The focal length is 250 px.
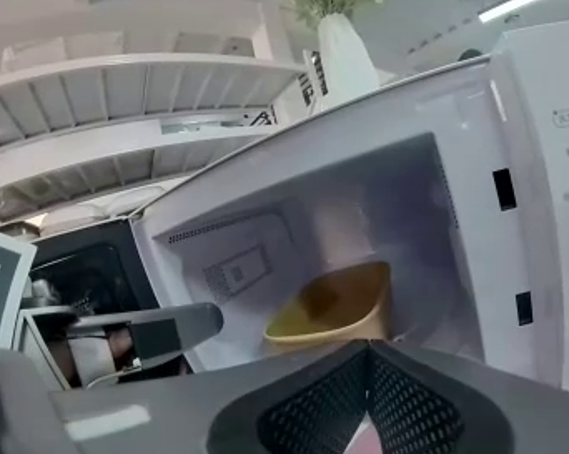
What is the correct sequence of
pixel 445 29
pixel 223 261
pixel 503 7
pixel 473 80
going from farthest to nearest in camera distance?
pixel 445 29 > pixel 503 7 > pixel 223 261 > pixel 473 80

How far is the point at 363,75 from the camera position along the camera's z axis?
29.8 centimetres

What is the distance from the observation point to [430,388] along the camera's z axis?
2.37 inches

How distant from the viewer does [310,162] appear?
15.8 centimetres

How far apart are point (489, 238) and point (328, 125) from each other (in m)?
0.118

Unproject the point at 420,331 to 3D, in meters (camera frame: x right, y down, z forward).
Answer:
(0.127, 0.106, 0.211)

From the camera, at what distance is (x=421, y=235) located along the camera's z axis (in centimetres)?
35.9

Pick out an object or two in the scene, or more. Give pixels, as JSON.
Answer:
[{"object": "yellow container", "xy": [328, 303]}]

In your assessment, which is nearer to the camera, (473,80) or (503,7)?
(473,80)

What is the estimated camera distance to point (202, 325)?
0.166 metres

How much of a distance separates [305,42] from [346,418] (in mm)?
3036

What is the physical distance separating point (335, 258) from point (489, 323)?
341mm

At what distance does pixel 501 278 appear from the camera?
109mm

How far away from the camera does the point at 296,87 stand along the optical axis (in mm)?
1934

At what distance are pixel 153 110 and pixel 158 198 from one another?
166.7cm

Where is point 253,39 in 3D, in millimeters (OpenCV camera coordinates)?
(-383, -1674, 2051)

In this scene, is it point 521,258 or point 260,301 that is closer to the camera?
point 521,258

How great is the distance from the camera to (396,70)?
10.138 feet
